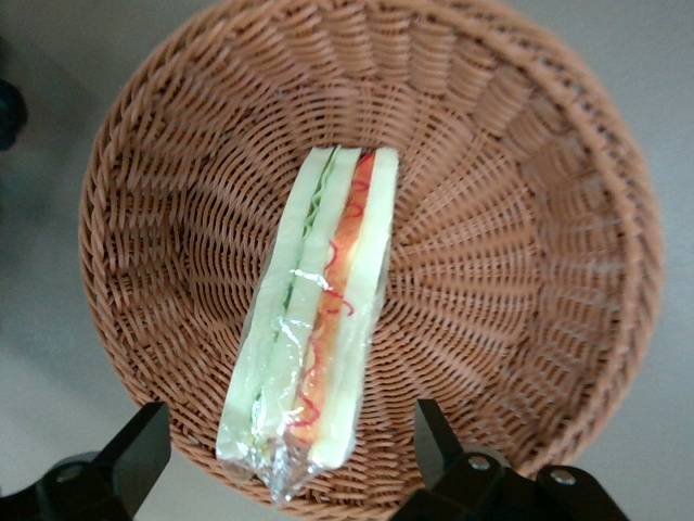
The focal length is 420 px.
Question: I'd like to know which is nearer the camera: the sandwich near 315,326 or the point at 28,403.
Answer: the sandwich near 315,326

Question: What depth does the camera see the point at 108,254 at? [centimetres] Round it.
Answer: 23 centimetres

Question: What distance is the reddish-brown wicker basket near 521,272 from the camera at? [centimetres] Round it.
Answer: 24 centimetres

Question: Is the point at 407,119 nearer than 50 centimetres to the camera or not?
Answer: yes

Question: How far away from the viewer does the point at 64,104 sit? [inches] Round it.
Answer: 10 inches

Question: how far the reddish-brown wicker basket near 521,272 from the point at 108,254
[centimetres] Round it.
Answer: 23 centimetres

